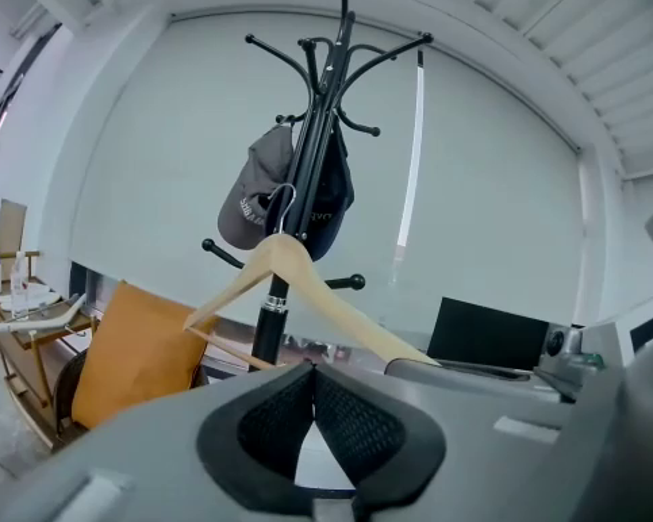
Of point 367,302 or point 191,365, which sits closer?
point 191,365

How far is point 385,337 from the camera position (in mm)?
142

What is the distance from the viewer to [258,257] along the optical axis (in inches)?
9.19

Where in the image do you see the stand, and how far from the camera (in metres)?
(310, 177), 0.327 metres

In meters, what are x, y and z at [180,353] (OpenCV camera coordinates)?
(-0.419, 0.269, 0.475)

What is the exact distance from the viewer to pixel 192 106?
0.73m

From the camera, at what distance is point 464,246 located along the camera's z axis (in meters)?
0.86

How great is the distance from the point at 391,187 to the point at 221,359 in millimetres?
1172

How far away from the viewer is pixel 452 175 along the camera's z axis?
86.2 cm

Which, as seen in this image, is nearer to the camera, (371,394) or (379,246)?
(371,394)

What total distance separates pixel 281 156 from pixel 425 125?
888 millimetres

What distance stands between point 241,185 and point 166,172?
2.323ft

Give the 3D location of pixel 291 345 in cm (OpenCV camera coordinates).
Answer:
(-18.9, 46.4, 105.3)

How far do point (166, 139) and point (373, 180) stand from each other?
978 mm

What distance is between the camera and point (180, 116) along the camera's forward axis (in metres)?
0.73

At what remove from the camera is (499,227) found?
89.5 cm

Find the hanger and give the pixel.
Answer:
(284, 276)

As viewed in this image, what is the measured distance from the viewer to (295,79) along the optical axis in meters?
0.79
